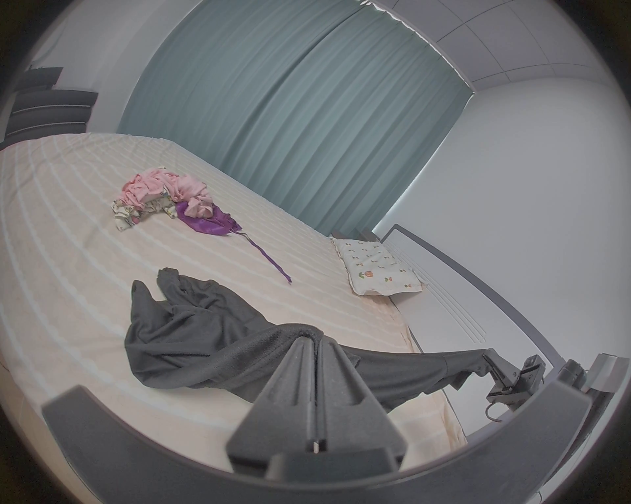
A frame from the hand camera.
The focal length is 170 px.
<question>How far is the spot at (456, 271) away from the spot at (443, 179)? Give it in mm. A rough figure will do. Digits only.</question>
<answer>879</answer>
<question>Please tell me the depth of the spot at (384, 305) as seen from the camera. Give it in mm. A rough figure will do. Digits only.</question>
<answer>911</answer>
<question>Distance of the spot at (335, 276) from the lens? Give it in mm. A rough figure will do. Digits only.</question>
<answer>850</answer>
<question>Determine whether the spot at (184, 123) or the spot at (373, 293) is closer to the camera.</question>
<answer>spot at (373, 293)</answer>
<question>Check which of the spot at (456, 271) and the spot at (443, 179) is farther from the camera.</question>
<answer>spot at (443, 179)</answer>
